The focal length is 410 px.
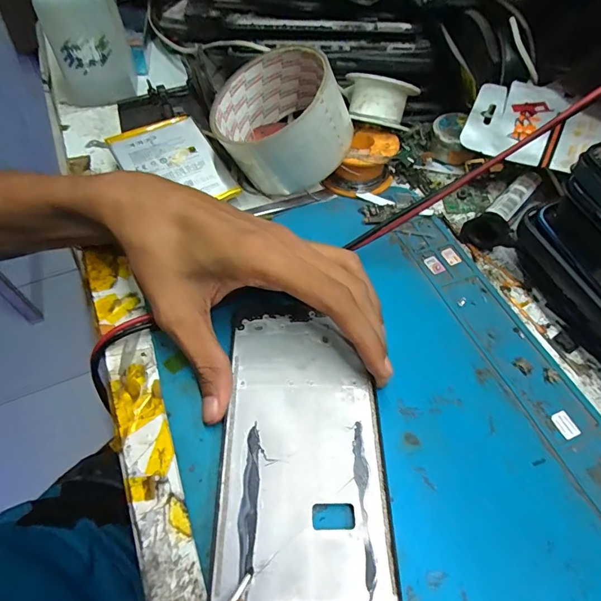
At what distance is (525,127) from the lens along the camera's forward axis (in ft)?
0.902

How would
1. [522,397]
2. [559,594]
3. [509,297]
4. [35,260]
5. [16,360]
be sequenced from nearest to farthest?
[559,594] → [522,397] → [509,297] → [16,360] → [35,260]

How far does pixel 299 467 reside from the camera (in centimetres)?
18.2

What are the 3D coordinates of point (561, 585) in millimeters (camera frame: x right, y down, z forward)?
(104, 113, 164)

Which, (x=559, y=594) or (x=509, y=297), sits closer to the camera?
(x=559, y=594)

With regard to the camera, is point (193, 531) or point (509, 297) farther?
point (509, 297)

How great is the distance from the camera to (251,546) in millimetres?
165

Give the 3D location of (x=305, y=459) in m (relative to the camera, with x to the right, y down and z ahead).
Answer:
(0.002, 0.071, 0.183)

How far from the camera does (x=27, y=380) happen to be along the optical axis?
47.16 inches

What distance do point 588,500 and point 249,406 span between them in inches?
6.21

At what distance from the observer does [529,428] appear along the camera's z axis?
0.656ft

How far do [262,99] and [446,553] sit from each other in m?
0.293

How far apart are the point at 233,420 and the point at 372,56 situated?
0.290 meters

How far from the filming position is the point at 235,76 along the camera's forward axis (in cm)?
27.9

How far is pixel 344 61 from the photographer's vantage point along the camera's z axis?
12.47 inches

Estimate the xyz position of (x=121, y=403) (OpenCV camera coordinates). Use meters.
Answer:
(-0.089, 0.051, 0.204)

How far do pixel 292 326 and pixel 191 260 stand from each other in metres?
0.066

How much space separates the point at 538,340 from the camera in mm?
231

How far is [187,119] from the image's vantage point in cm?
29.7

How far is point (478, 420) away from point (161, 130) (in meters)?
0.274

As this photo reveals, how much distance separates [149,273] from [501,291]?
7.92 inches

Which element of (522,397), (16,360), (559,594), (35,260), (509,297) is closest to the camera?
(559,594)

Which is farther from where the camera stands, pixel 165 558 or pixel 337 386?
pixel 337 386
